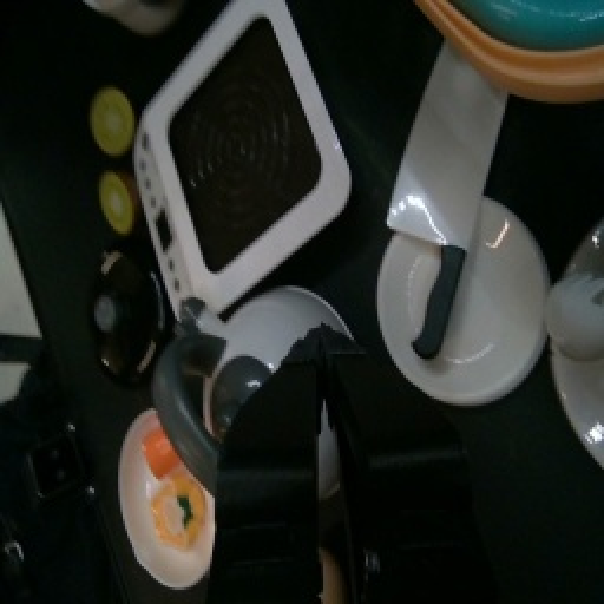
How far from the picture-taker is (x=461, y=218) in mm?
241

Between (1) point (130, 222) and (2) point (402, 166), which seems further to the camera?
(1) point (130, 222)

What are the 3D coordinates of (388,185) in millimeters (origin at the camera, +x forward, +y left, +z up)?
(270, -61, 63)

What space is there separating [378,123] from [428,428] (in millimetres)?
232

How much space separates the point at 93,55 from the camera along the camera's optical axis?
39.6 cm

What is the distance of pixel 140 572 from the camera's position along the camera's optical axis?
360 millimetres

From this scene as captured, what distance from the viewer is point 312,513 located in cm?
7.1

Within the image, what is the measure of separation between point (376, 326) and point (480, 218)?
8.7cm

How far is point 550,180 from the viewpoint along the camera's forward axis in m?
0.228

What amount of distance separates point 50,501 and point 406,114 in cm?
42.6

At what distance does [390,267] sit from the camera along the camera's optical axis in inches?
10.14

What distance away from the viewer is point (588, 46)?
0.396 feet

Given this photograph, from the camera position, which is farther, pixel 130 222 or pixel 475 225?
pixel 130 222

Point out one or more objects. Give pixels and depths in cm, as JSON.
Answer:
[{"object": "small white plate", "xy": [508, 331], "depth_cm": 22.6}]

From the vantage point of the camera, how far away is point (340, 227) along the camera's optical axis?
0.936ft

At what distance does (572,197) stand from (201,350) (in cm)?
24.0

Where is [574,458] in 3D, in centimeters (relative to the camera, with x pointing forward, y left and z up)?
(21.7, -16.0, -7.0)

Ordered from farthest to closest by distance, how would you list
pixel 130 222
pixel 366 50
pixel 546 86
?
pixel 130 222 > pixel 366 50 > pixel 546 86
